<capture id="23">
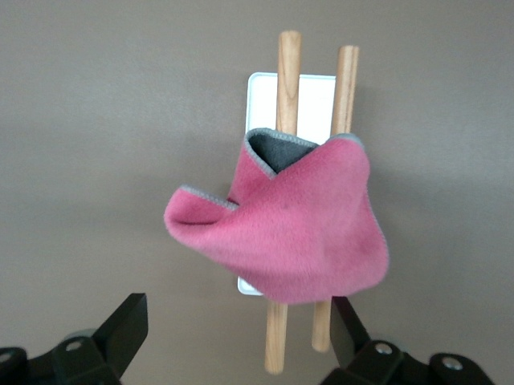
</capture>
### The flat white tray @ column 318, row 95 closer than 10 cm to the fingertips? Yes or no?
no

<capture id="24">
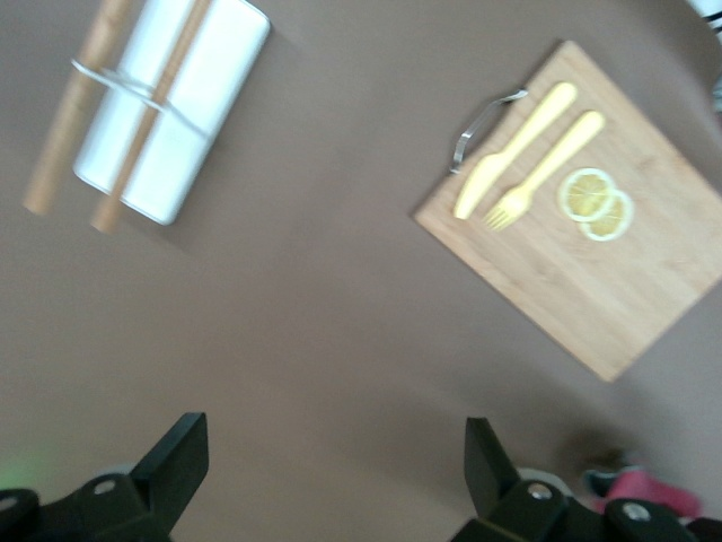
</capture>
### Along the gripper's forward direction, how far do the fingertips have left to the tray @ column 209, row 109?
about 30.2 cm

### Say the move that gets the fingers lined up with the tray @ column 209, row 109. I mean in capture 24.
left by 15.0 cm, then up by 20.8 cm

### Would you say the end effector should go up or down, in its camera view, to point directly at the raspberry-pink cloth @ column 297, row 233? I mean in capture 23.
up

